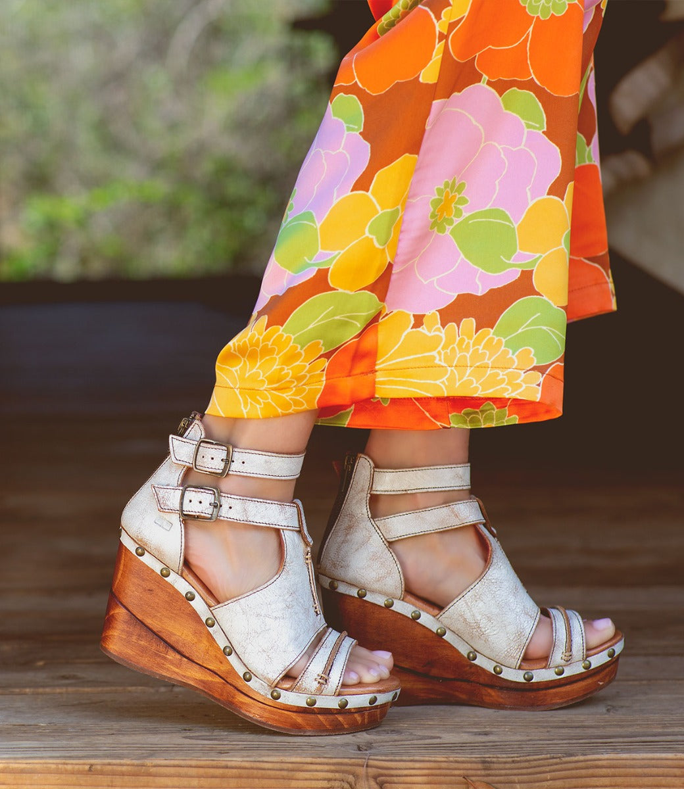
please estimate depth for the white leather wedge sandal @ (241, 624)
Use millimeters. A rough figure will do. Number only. 1054
